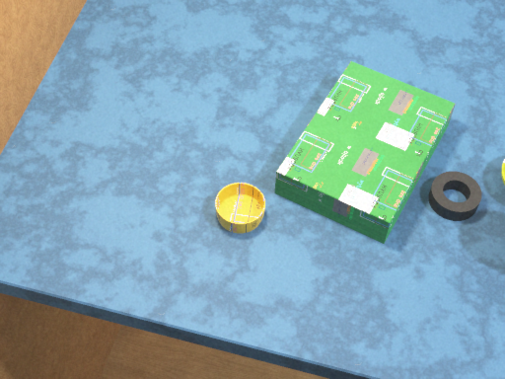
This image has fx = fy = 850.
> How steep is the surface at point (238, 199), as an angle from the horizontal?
1 deg
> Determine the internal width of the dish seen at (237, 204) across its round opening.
0.05 m
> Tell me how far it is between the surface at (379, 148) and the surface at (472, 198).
0.12 m
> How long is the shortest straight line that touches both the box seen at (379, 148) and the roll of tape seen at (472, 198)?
0.02 m
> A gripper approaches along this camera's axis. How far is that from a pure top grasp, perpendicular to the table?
36 deg
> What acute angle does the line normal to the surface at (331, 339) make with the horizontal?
90 deg
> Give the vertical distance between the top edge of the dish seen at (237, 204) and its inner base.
0.02 m
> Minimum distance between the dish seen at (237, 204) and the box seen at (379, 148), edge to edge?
0.02 m
